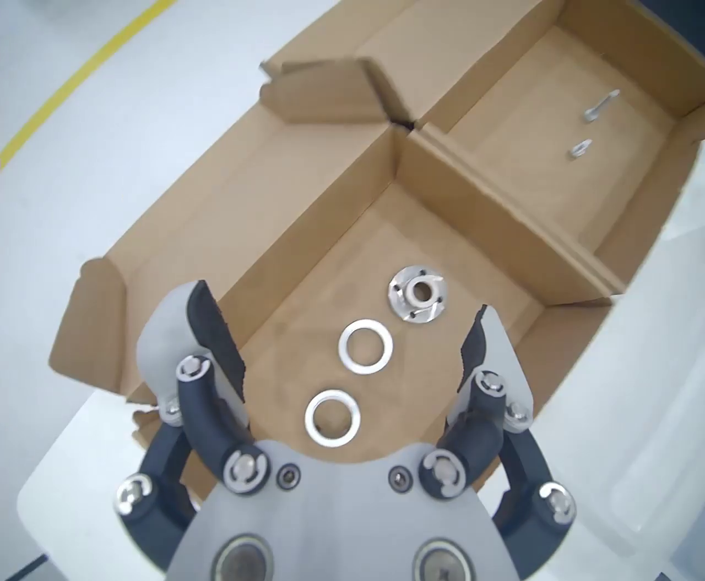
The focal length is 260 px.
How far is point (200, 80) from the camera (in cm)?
107.2
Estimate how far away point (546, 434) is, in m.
0.242
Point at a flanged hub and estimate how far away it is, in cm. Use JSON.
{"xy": [417, 296], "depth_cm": 24.6}
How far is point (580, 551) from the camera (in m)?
0.227
